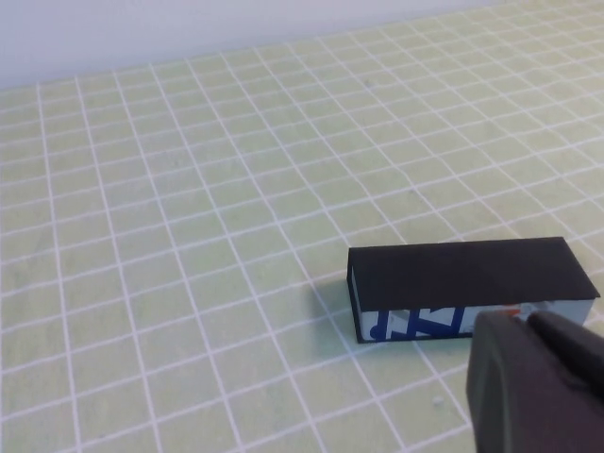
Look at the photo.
The point at (405, 323) is how far from the camera? Answer: approximately 41.6 cm
I want to know how far the point at (164, 341) is from the point at (155, 111). Answer: approximately 36.0 cm
How far away from the viewer does the point at (155, 111) sit? Answer: approximately 70.3 cm
How far off is the point at (151, 130) from whoever took this picture? Answer: approximately 67.0 cm
